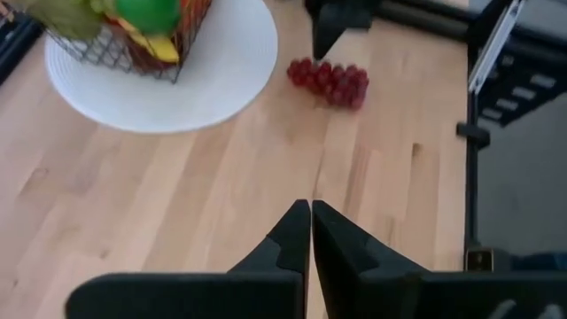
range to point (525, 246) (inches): 50.0
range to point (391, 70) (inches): 20.2
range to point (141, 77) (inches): 17.7
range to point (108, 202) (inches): 15.0
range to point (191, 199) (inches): 15.5
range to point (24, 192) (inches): 14.7
